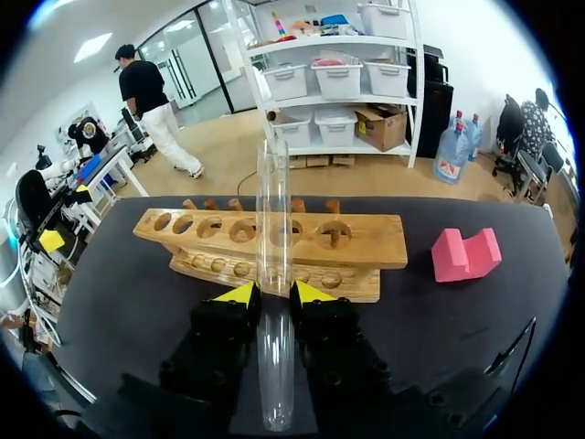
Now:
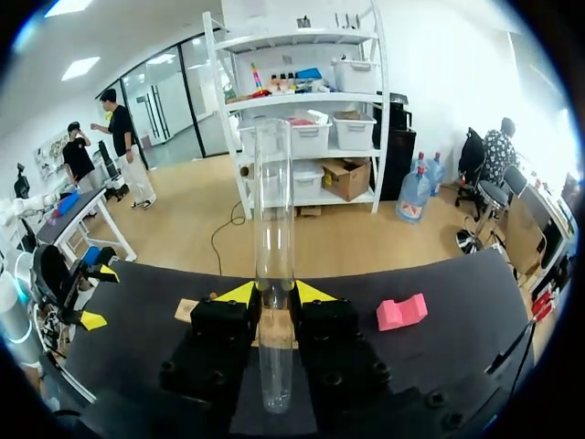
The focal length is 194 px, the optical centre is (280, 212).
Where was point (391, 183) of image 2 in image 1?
[428, 140]
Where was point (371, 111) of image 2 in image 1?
[405, 59]
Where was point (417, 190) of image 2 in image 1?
[456, 148]
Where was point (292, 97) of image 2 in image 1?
[317, 39]
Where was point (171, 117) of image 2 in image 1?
[195, 78]
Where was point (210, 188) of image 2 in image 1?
[239, 141]
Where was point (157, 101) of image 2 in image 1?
[180, 64]
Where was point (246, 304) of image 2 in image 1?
on the gripper
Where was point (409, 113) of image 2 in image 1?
[445, 67]
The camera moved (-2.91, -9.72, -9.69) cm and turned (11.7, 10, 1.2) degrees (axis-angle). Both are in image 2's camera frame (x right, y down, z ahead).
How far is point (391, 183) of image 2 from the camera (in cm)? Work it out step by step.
Match in image 1: (428, 140)
Lens distortion: too large to triangulate
Estimated depth: about 155.5 cm
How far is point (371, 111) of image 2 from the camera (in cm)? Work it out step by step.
Match in image 1: (405, 59)
Lens distortion: too large to triangulate
Estimated depth: about 146.3 cm
